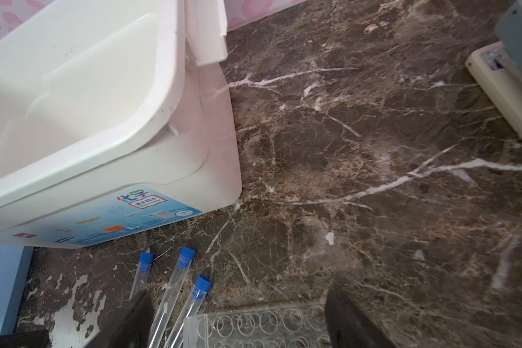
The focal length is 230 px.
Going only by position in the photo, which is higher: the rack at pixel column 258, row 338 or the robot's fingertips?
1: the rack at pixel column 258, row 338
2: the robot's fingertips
2
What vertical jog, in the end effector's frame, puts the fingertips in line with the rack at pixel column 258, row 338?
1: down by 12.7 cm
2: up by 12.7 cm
1
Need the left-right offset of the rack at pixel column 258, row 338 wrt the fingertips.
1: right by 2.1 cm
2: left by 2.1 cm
1
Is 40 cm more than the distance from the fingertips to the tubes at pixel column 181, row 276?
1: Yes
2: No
1
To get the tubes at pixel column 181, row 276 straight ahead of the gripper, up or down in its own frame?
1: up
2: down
2
